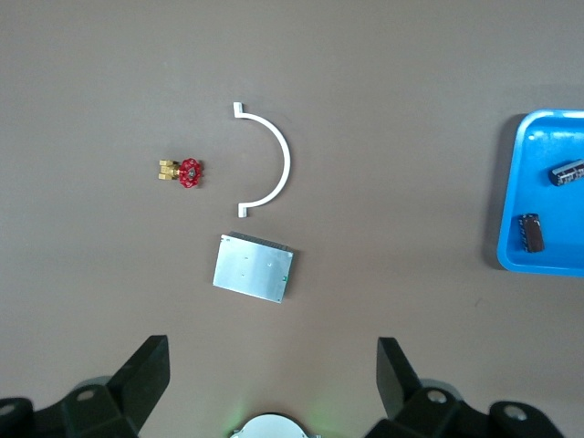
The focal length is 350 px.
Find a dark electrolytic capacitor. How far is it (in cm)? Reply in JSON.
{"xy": [530, 225], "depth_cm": 57.6}
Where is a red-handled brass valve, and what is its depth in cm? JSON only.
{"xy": [187, 172], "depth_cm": 60.6}
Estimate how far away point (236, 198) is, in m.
0.647
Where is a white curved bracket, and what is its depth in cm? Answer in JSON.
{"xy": [238, 107], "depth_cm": 59.6}
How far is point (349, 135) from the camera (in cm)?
60.5
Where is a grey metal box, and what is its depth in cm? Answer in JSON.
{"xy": [254, 265], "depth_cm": 62.7}
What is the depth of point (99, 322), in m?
0.727
